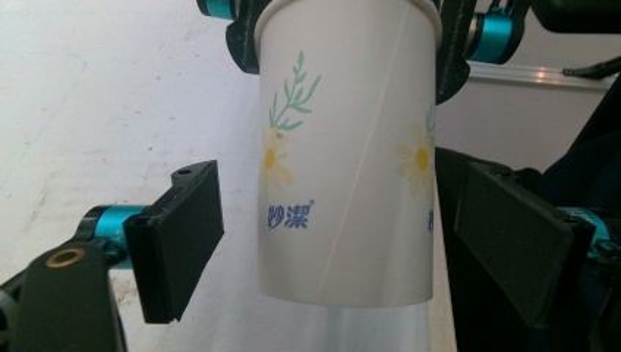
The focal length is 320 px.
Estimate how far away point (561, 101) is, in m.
1.005
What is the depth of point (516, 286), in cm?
7.5
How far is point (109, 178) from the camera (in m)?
0.232
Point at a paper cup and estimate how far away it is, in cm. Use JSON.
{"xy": [352, 154], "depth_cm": 7.1}
